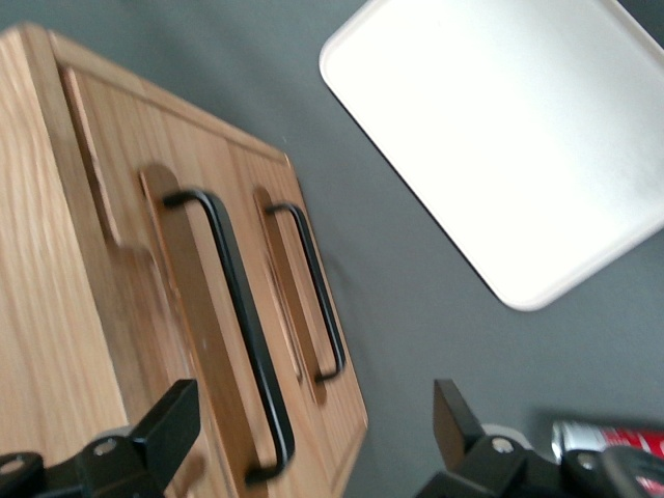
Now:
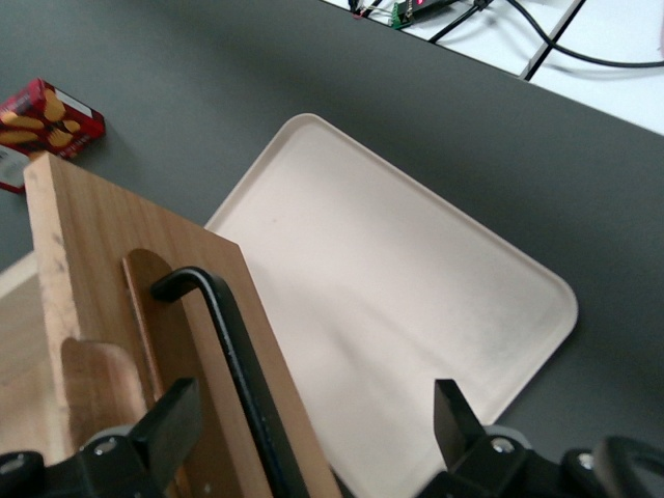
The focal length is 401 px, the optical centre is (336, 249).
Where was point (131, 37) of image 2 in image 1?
out of view
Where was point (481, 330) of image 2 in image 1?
[642, 173]
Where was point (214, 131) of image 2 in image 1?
out of view
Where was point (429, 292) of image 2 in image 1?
[600, 130]
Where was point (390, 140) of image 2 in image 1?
out of view
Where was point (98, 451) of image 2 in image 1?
on the gripper
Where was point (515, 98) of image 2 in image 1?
out of view
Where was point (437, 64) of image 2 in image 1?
out of view
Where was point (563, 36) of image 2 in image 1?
out of view
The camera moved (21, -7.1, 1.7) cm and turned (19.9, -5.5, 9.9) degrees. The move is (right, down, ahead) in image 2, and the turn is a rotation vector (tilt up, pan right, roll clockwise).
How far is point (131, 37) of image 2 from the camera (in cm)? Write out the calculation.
In image 1: out of view, so can't triangulate
Depth ≈ 66.4 cm
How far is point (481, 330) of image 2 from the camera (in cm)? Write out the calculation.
In image 1: (642, 173)
Lens distortion: small
Corrected for the turn = (642, 173) rotated by (-19.9, 5.5, -9.9) degrees = (691, 255)
Disparity in x = 691 - 481 = 210 px
Pixels from centre = 691 - 336 = 355 px
Depth = (focal length · move right - pixels from centre · move ahead) / disparity = (401 · 21 - 355 · 1.7) / 210 = (8421 - 603.5) / 210 = 7817.5 / 210 = 37.2 cm
